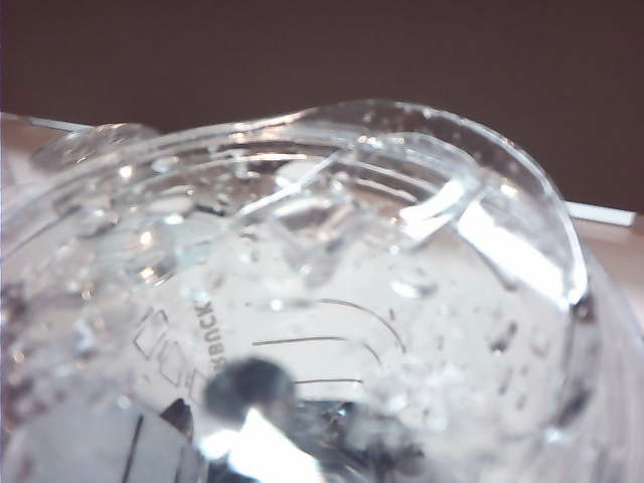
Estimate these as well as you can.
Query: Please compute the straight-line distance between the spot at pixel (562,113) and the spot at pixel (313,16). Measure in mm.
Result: 252
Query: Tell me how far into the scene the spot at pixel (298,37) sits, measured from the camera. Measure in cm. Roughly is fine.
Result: 48
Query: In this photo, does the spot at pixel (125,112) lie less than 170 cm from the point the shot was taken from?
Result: yes
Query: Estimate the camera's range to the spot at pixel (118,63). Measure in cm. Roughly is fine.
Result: 65
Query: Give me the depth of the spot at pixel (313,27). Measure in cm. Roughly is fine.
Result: 47
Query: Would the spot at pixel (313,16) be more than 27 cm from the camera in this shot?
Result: yes
